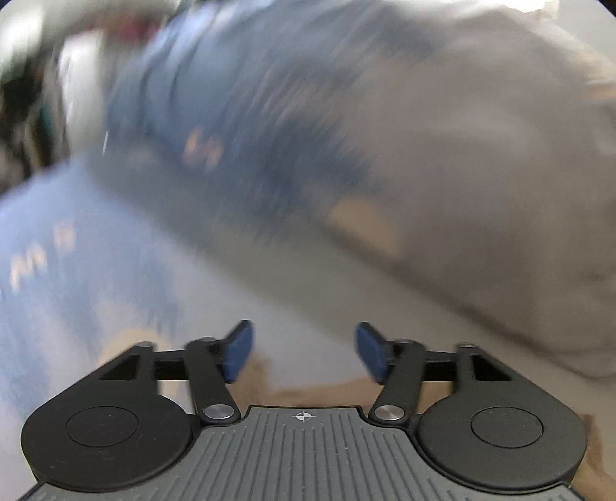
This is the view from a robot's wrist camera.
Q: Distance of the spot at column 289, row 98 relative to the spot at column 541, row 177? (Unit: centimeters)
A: 22 centimeters.
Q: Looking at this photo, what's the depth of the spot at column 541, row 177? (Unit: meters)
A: 0.15 meters.
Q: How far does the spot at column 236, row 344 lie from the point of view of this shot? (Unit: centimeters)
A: 10 centimeters.
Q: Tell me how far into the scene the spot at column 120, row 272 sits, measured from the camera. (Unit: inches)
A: 10 inches.
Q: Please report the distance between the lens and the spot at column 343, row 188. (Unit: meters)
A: 0.24 meters.
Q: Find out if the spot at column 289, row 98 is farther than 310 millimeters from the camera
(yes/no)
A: No.
